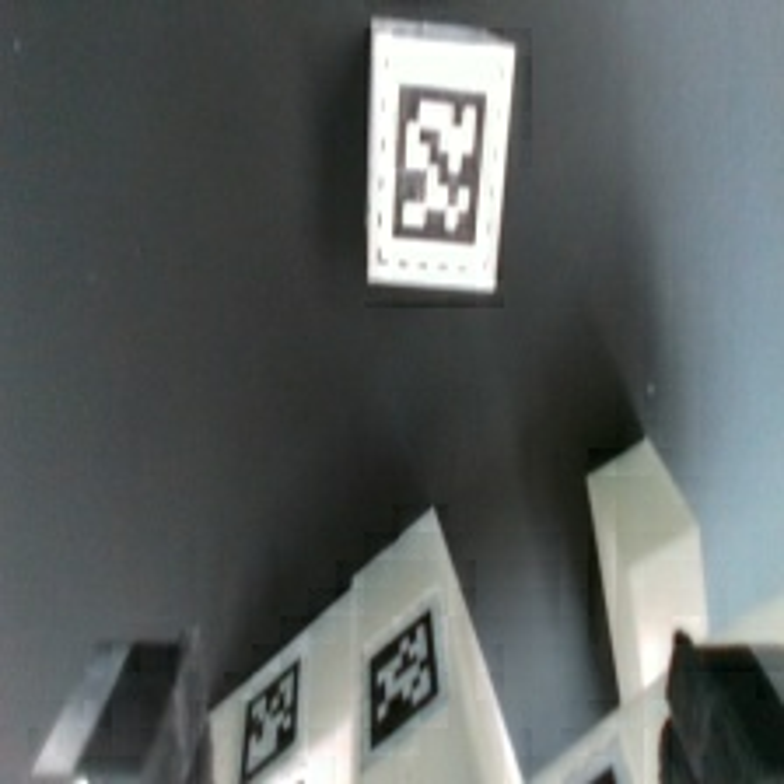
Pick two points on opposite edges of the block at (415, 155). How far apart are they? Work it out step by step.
Actual span ≈ 3.1 cm
Edge pixels: (367, 154), (504, 159)
Span in the image = √((504 - 367)² + (159 - 154)²) = 137 px
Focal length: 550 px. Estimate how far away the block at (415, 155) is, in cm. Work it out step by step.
Distance from the camera = focal length · actual span / span in the image = 550 · 3.1 / 137 = 12.4 cm
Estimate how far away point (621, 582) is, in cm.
16.4
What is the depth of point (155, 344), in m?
0.16
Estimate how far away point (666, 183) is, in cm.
16.4
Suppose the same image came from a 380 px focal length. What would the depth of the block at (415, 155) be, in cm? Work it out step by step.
Distance from the camera = focal length · actual span / span in the image = 380 · 3.1 / 137 = 8.6 cm
